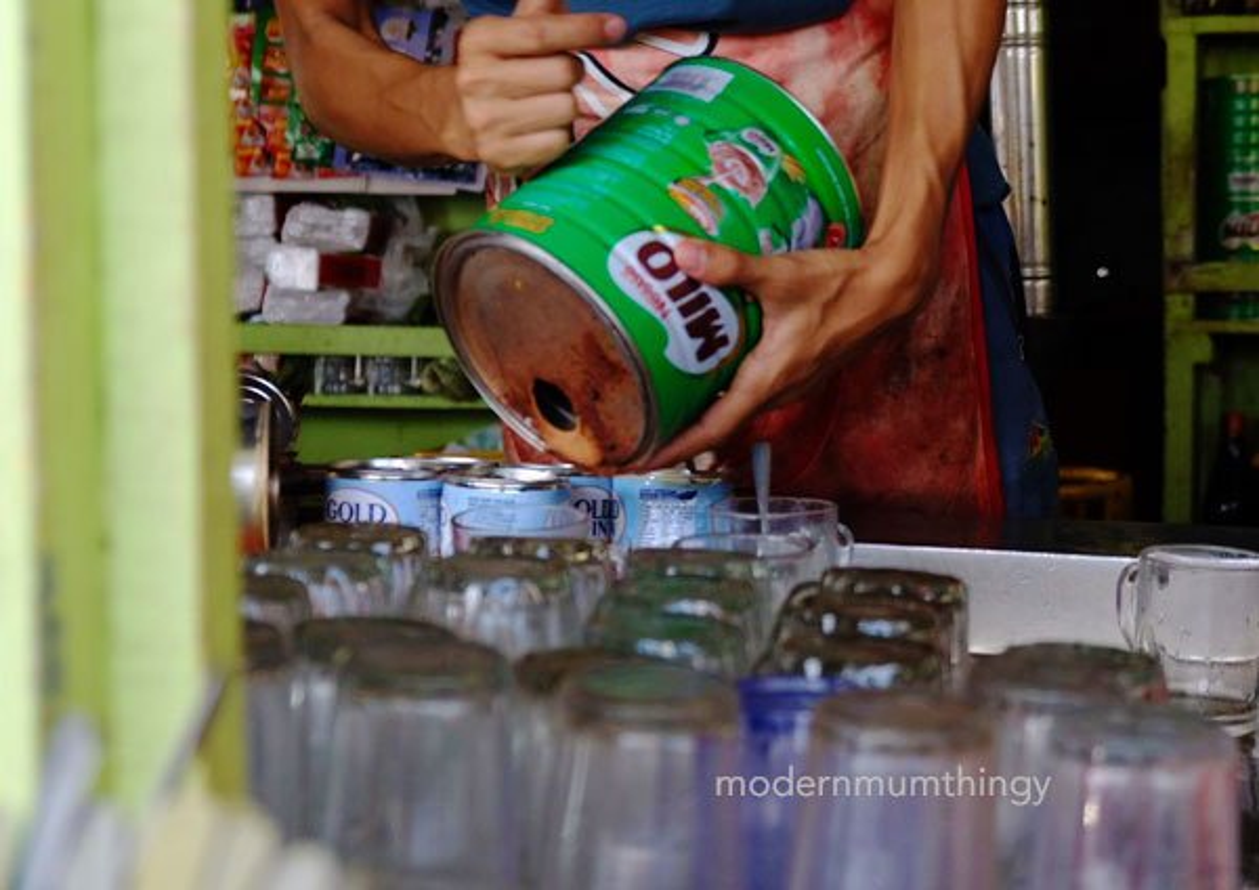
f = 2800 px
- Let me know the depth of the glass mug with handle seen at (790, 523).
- 4.9 ft
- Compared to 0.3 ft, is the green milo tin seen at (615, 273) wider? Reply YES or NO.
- YES
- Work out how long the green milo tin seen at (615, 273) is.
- 0.8 ft
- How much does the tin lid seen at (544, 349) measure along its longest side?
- 0.6 ft
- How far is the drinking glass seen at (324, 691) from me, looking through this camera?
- 3.4 ft
